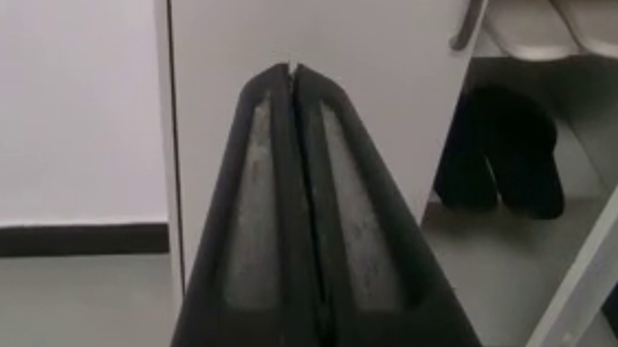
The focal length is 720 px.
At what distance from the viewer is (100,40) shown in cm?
93.5

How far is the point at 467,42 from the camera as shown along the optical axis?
0.624m

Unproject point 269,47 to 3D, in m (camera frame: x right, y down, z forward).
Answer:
(-0.033, -0.105, 0.595)

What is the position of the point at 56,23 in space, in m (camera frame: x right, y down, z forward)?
(-0.330, -0.196, 0.905)

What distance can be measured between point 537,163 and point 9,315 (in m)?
0.847

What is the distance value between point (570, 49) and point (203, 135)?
38.5cm

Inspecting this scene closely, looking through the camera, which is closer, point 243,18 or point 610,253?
point 243,18

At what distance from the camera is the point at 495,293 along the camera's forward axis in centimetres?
112.5

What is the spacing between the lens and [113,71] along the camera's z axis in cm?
97.6

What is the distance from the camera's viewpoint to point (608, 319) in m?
1.276

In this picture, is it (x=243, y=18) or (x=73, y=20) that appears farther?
(x=73, y=20)

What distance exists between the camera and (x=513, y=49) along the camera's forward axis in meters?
0.746

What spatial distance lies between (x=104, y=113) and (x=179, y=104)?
455 millimetres

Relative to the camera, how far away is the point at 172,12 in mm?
548

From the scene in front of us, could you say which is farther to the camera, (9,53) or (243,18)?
(9,53)

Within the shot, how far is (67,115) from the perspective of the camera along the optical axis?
1025 mm

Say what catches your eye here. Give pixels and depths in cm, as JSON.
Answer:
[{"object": "black slippers", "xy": [498, 146], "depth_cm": 97.3}]

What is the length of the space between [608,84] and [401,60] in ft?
1.401
